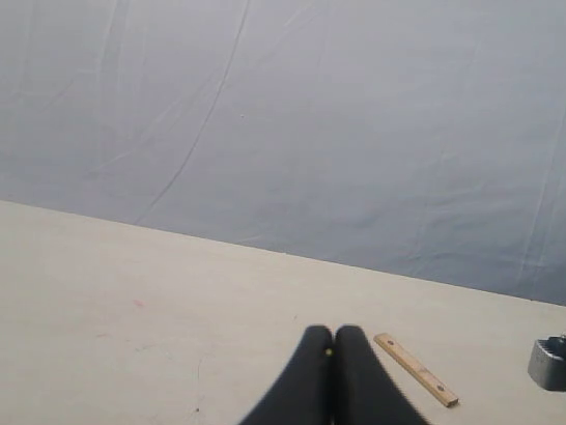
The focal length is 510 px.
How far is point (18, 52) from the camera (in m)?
0.732
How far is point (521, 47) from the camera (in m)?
0.911
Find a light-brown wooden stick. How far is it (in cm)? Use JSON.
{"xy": [404, 358], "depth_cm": 57.7}
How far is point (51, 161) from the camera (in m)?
0.790
